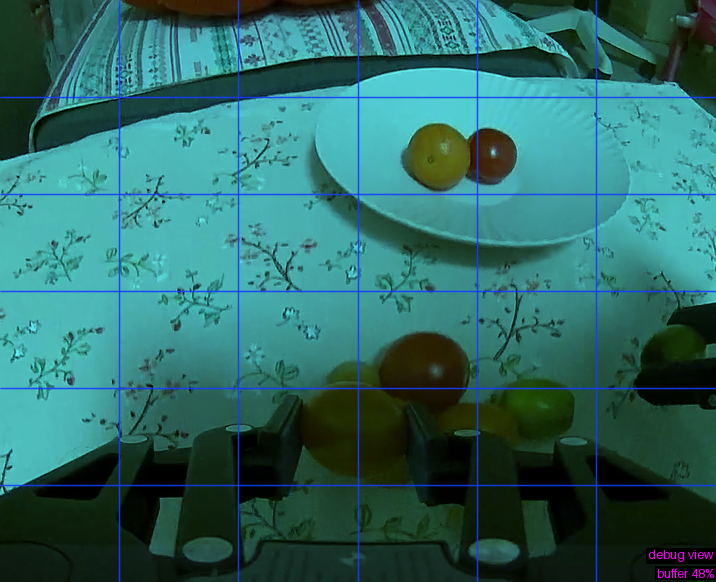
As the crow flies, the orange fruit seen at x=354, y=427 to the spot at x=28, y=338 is 8.3 inches.
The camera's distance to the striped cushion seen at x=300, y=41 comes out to 15.6 inches.
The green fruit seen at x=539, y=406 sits 7.7 inches from the camera.
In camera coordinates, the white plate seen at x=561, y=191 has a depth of 11.7 inches.
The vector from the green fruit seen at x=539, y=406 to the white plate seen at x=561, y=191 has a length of 6.5 inches.
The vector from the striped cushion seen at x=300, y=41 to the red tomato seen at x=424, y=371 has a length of 13.1 inches.
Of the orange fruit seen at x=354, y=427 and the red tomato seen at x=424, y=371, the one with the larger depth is the red tomato.
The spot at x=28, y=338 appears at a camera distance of 9.1 inches.
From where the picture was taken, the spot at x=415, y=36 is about 16.5 inches away.
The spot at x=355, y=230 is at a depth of 11.5 inches.
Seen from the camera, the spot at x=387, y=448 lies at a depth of 5.4 inches.
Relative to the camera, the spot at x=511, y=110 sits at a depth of 13.9 inches.
